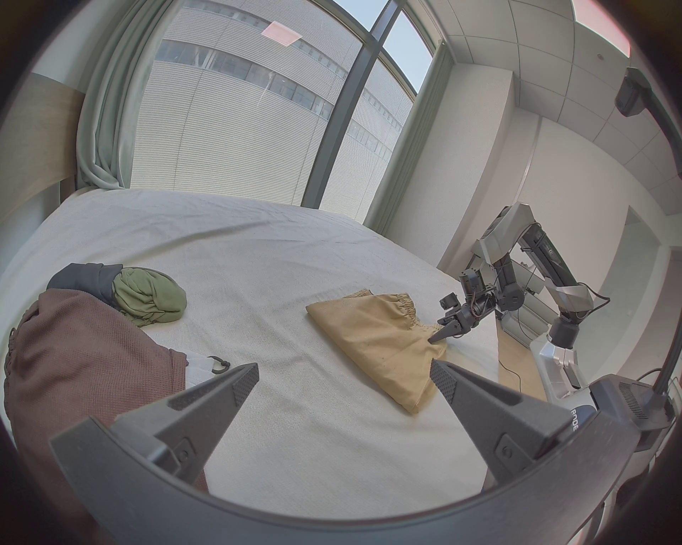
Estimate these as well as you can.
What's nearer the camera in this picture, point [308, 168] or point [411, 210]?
point [308, 168]
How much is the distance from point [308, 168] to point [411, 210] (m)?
1.30 m
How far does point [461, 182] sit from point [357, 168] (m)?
1.16 m
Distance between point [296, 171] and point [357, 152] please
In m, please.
0.62 m
